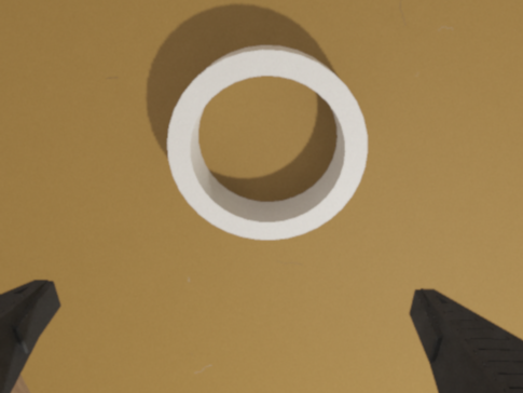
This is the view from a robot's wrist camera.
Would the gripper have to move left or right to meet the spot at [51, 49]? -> left
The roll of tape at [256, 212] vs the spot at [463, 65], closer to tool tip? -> roll of tape
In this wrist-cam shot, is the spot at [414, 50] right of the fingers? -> Yes.
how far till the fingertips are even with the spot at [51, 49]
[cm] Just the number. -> 11.6
